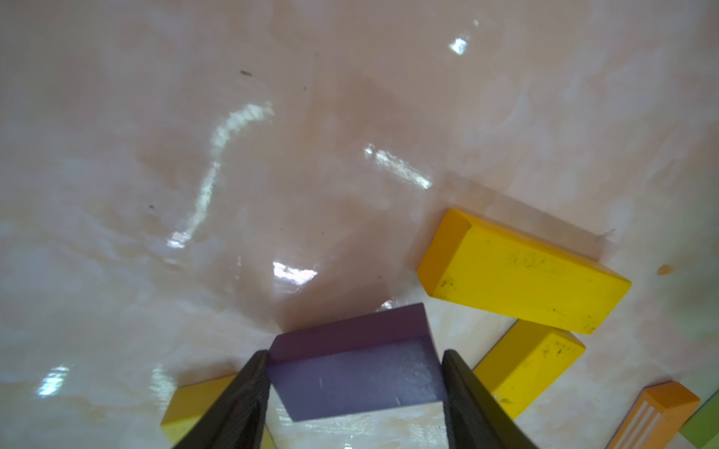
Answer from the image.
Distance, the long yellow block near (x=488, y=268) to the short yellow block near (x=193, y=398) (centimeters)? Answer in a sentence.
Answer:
The distance separating the long yellow block near (x=488, y=268) and the short yellow block near (x=193, y=398) is roughly 12.6 centimeters.
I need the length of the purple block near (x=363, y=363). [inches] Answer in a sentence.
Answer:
The span of the purple block near (x=363, y=363) along its longest direction is 2.3 inches.
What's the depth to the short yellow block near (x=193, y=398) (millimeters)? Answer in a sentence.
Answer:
In camera coordinates, the short yellow block near (x=193, y=398) has a depth of 103 millimeters.
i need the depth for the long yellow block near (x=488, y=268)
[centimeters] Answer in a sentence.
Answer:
From where the picture was taken, the long yellow block near (x=488, y=268) is about 9.0 centimeters away.
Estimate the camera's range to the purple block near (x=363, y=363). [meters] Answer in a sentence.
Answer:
In this image, the depth of the purple block near (x=363, y=363) is roughly 0.083 meters.
